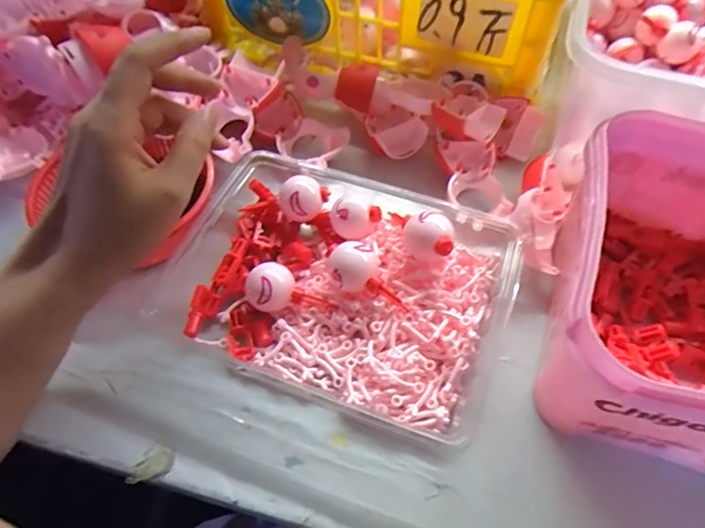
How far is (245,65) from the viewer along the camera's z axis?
420mm

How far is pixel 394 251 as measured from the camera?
1.125 feet

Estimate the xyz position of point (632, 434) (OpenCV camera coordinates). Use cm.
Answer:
(16.0, 9.7, 27.3)

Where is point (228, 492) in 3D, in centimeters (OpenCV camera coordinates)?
(-7.5, 13.7, 28.7)

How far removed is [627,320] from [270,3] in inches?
16.34

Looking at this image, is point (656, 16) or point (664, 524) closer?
point (664, 524)

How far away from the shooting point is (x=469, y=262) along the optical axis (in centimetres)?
34.4

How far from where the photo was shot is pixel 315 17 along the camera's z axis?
0.455 m

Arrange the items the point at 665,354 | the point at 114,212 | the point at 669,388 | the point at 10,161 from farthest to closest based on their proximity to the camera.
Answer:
the point at 10,161
the point at 665,354
the point at 114,212
the point at 669,388

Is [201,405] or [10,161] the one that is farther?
[10,161]

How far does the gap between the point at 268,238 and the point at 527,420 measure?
0.223m

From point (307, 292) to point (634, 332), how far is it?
0.727 feet

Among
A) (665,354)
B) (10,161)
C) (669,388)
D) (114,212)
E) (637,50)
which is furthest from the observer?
(637,50)

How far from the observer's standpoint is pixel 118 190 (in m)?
0.259

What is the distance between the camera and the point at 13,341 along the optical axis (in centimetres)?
26.6

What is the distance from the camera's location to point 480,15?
39.0 centimetres

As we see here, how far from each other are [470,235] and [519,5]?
18.4 centimetres

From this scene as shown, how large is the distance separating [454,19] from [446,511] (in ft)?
1.224

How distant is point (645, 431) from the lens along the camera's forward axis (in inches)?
10.55

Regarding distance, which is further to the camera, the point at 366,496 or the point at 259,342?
the point at 259,342

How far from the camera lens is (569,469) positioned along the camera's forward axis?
292 millimetres

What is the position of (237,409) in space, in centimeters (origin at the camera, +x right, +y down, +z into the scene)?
(-7.6, 9.6, 31.5)

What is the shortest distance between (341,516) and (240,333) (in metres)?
0.134
